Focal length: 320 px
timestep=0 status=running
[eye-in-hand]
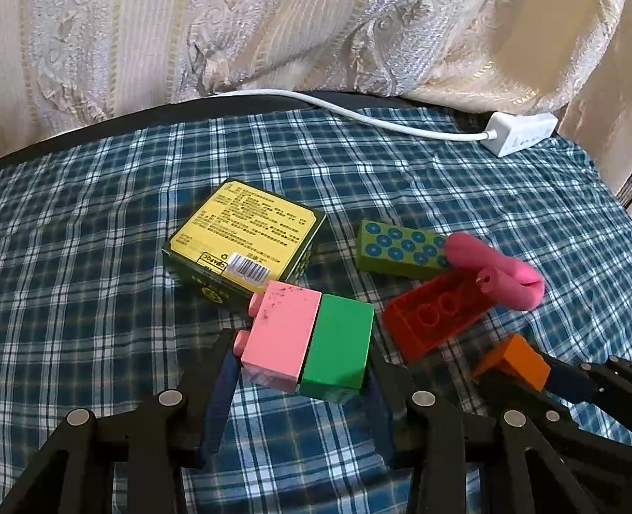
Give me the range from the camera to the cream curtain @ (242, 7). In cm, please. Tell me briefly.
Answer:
21.4 cm from the camera.
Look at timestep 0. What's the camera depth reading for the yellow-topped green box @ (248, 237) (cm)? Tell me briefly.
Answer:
Roughly 15.4 cm.
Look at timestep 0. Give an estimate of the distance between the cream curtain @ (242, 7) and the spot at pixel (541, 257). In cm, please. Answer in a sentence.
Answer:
That's roughly 33.3 cm.
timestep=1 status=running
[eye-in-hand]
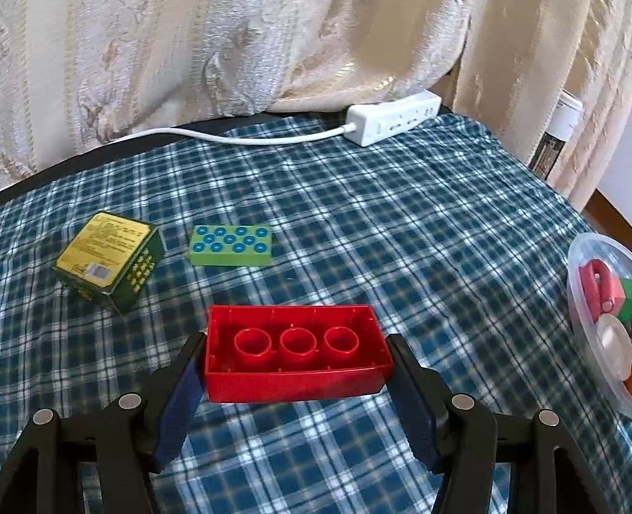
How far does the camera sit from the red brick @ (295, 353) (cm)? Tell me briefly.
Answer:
Around 9.8 cm.
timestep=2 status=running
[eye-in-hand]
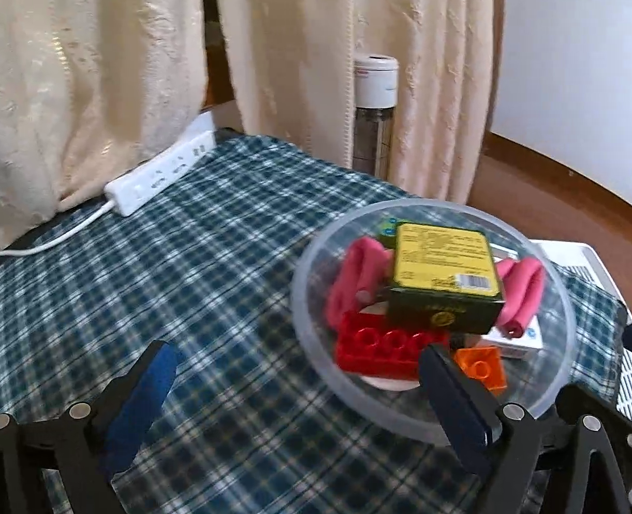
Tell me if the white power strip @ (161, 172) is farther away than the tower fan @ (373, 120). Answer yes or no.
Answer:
no
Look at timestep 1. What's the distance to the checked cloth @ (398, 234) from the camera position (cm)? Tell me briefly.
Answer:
Estimated at 26.3 cm.
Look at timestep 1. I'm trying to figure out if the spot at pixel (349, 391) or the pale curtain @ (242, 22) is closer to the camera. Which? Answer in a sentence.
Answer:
It looks like the spot at pixel (349, 391) is nearer.
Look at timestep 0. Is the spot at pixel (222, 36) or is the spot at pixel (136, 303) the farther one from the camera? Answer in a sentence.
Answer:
The spot at pixel (222, 36) is the farther one.
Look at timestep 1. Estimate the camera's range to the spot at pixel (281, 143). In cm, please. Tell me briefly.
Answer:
32.2 cm or so.
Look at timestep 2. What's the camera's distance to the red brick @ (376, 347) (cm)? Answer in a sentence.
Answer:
I'd estimate 17.1 cm.
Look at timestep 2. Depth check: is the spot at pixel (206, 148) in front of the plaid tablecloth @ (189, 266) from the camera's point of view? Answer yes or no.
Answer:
no
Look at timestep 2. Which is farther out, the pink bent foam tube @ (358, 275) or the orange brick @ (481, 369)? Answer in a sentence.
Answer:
I think the pink bent foam tube.
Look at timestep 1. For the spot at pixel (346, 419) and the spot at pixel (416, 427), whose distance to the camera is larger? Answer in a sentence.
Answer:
The spot at pixel (346, 419) is farther.
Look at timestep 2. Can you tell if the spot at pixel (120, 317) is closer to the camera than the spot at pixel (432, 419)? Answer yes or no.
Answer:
no
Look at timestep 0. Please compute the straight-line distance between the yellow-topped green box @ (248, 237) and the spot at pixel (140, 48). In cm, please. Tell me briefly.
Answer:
Just about 23.4 cm.
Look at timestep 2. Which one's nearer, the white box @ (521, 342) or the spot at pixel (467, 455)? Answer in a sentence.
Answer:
The spot at pixel (467, 455) is the nearer one.
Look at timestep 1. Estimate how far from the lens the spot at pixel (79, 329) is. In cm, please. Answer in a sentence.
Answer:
The depth is 17.3 cm.
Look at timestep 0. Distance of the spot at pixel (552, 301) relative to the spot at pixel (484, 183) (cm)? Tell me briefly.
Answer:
Looks like 12.8 cm.
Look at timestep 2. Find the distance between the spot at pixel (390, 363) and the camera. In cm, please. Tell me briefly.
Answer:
Looks like 16.3 cm.
